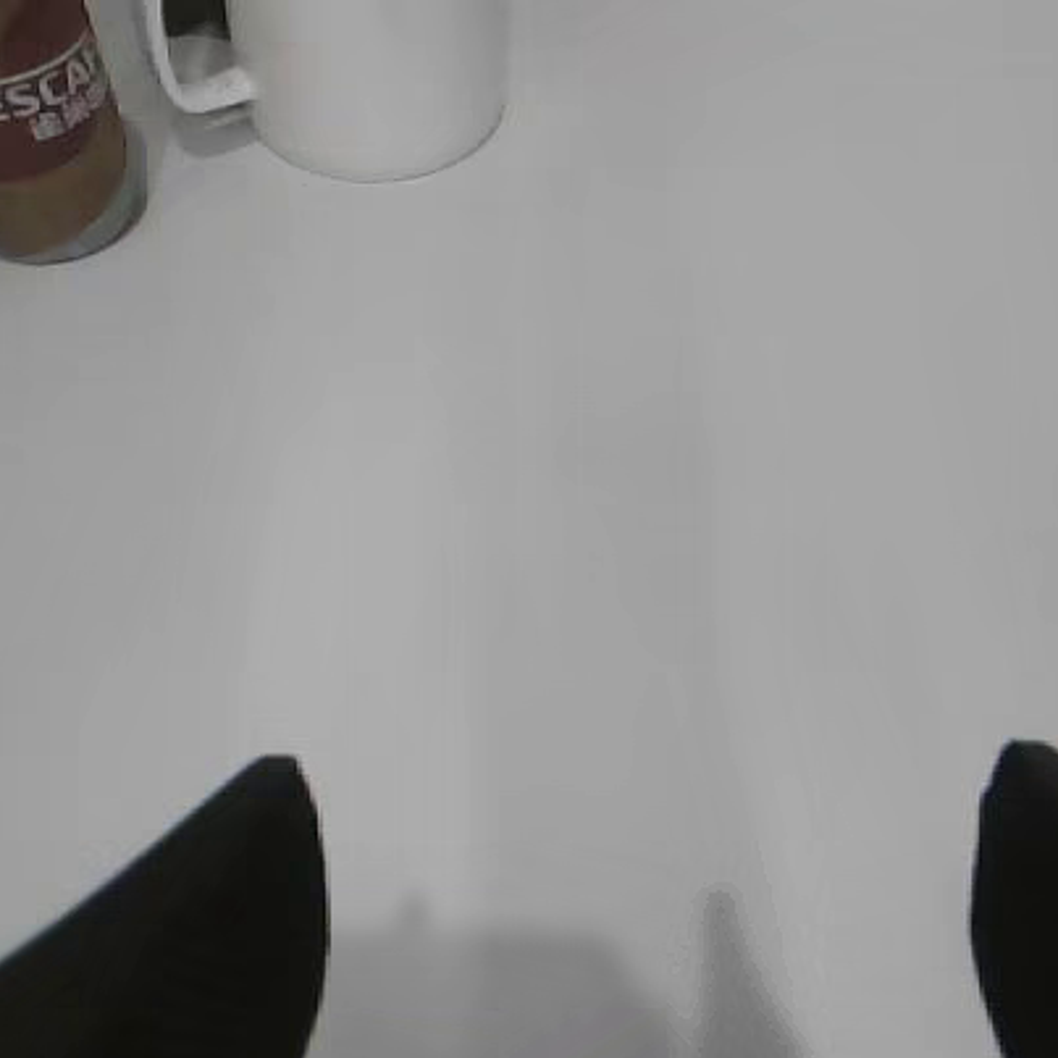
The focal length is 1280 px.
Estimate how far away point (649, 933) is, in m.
0.282
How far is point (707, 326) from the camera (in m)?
0.390
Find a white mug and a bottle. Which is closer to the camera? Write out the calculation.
White mug: at (366, 90), depth ~ 40.1 cm
Bottle: at (32, 150), depth ~ 35.4 cm
Depths: 35.4 < 40.1
Answer: bottle
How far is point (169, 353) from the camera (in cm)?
37.1
